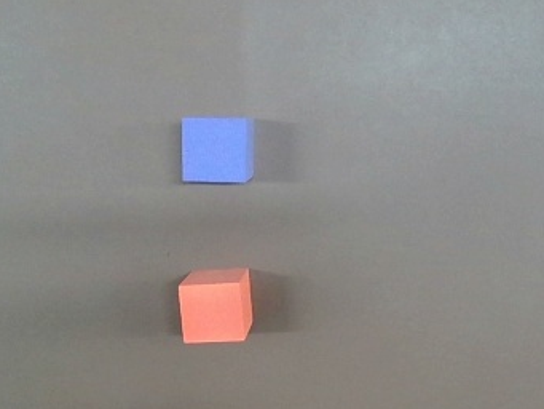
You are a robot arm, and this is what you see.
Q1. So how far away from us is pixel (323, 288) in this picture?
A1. 665 millimeters

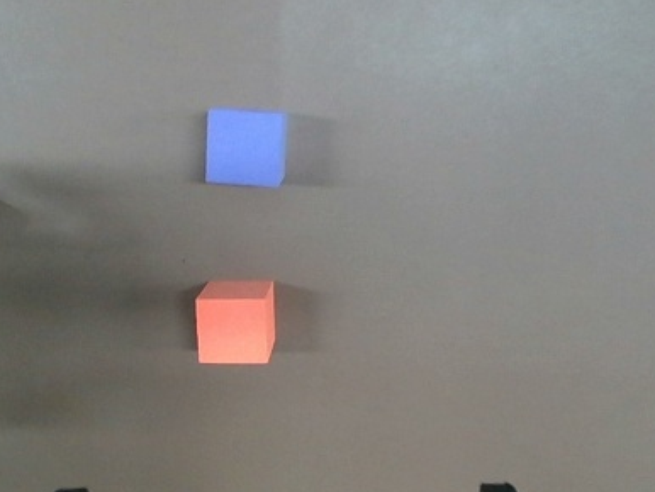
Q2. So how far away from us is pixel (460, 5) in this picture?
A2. 566 millimeters

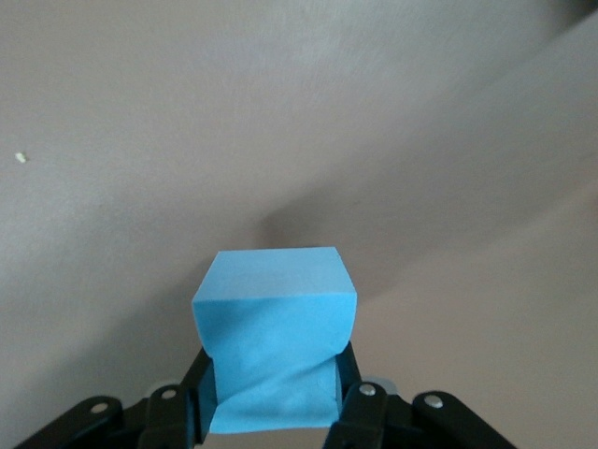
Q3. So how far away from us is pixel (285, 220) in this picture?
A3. 217 millimeters

